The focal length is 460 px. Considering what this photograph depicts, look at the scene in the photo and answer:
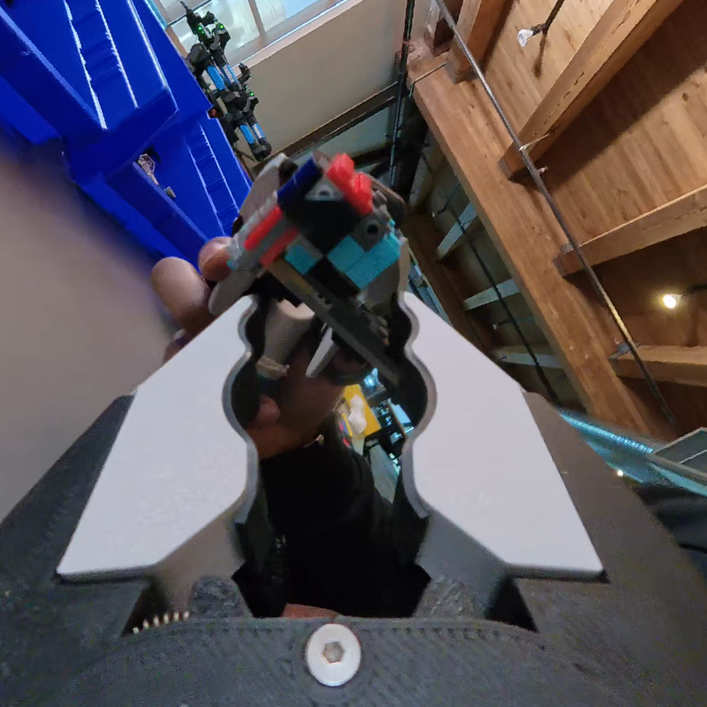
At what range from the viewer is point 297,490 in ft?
1.036

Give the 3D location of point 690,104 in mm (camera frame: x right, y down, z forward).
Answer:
(2093, -1564, 2966)

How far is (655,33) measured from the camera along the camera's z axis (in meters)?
2.932

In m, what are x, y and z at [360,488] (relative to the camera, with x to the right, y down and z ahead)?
(0.002, 0.101, 0.343)

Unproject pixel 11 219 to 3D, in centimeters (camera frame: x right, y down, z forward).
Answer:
(-19.5, -7.6, 24.7)

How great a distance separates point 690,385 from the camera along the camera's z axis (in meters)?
4.142

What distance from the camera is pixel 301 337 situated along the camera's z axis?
0.770ft

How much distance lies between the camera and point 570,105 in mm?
3545

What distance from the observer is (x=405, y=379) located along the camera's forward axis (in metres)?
0.107

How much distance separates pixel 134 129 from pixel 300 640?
0.378 meters

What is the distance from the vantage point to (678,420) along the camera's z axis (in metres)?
4.458

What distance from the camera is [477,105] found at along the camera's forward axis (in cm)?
502.6

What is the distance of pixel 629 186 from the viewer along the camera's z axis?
3.827m
